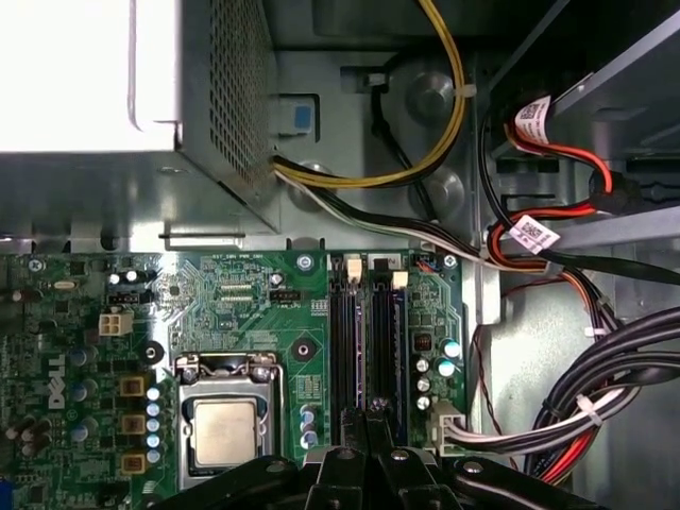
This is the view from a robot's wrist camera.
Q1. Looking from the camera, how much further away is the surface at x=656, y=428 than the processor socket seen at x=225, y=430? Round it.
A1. 3 cm behind.

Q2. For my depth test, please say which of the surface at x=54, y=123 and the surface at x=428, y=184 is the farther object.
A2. Looks like the surface at x=428, y=184.

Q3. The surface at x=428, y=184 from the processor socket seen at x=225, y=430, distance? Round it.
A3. Looks like 16 cm.

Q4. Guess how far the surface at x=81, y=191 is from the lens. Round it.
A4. Around 10 cm.

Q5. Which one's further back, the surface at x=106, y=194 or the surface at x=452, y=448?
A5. The surface at x=452, y=448 is the more distant one.

